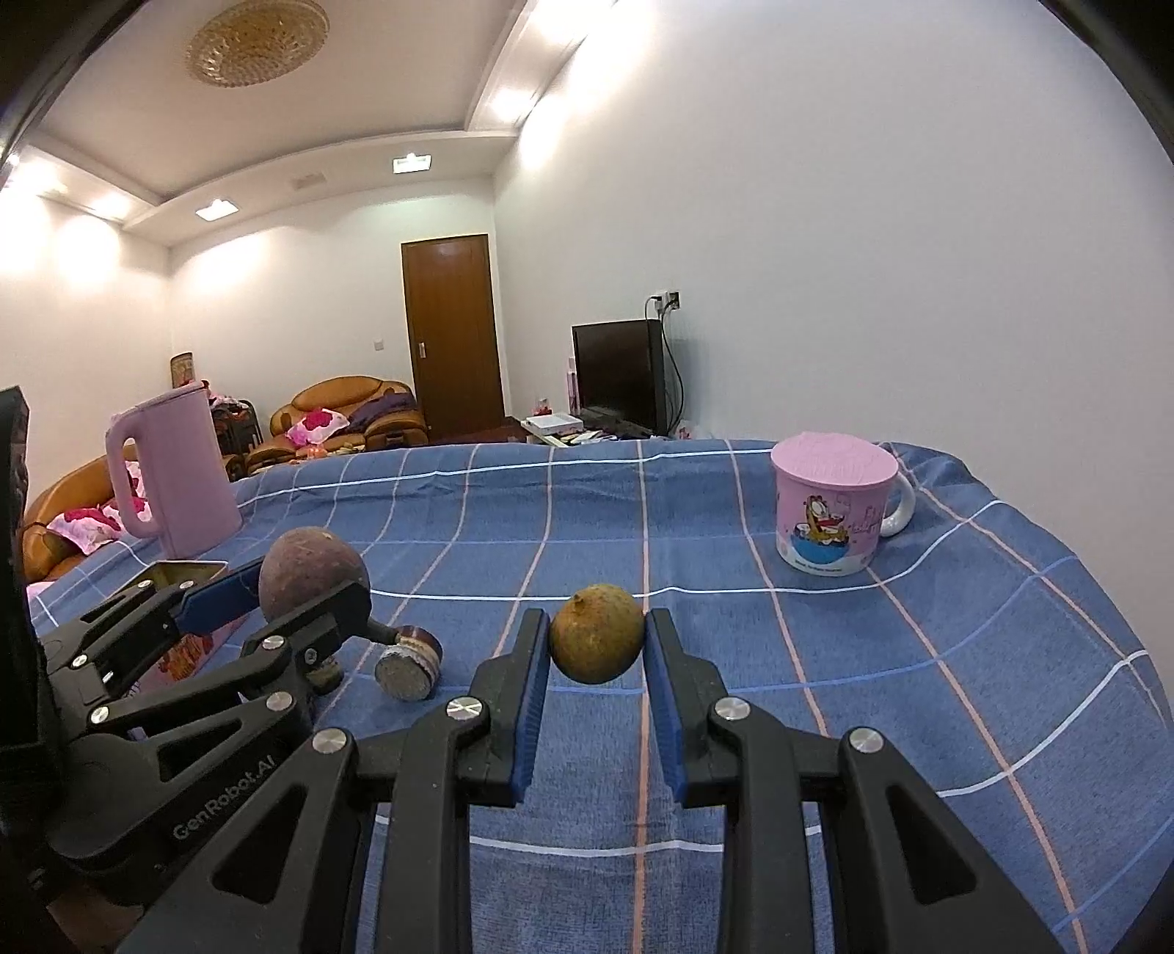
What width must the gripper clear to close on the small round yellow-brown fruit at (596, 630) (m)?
About 0.027 meters
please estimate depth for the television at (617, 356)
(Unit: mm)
About 1816 millimeters
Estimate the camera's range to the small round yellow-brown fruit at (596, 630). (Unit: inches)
About 4.3 inches
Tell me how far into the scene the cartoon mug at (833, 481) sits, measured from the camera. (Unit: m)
About 0.274 meters
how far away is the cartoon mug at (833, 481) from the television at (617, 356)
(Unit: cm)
About 165.7 centimeters
